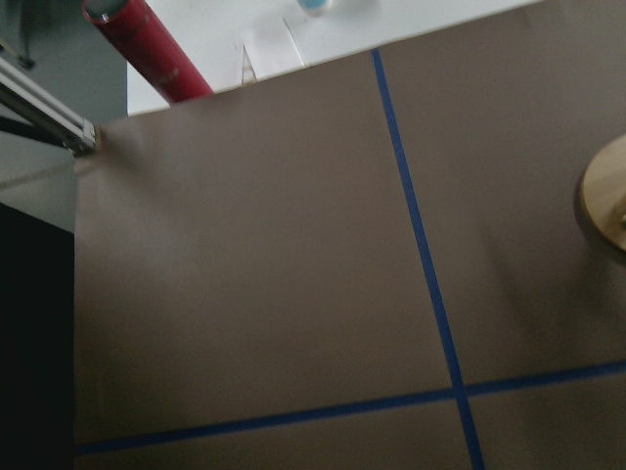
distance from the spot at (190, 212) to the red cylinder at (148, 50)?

Around 0.237 meters

